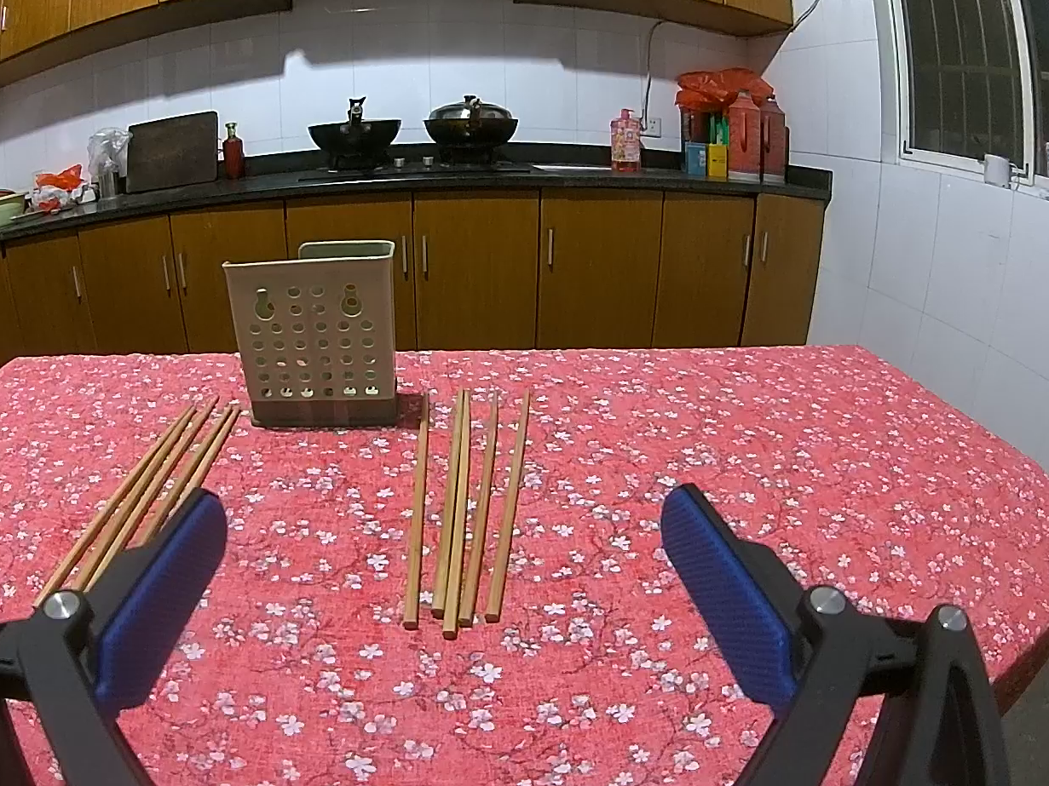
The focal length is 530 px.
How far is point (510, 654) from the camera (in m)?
0.222
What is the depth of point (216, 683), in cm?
19.5
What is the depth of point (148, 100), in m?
1.772
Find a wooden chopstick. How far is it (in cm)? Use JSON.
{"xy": [517, 459], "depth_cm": 38.0}
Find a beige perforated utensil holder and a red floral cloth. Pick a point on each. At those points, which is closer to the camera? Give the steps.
Beige perforated utensil holder: at (314, 320), depth ≈ 39.8 cm
Red floral cloth: at (328, 747), depth ≈ 17.1 cm
Comparison: 17.1 < 39.8
Closer: red floral cloth
